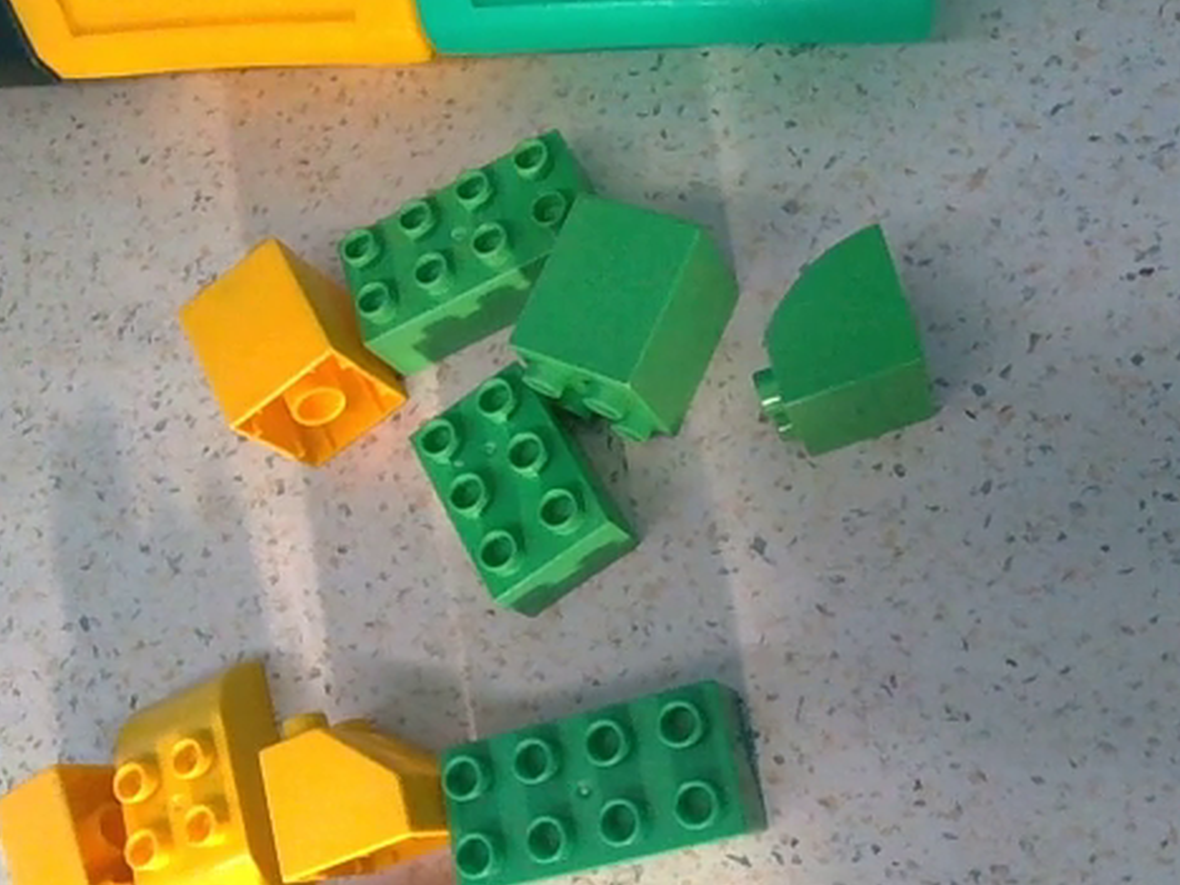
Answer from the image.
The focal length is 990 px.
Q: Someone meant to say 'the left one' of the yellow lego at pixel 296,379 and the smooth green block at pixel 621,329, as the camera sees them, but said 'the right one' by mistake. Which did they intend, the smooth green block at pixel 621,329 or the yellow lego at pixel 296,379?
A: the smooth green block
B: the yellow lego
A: B
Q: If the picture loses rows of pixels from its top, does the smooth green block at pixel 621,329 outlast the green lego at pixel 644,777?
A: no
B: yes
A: A
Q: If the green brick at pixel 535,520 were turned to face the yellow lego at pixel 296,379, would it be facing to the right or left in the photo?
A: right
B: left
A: B
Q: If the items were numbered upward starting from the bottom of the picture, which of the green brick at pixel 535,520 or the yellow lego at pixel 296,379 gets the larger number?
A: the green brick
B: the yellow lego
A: B
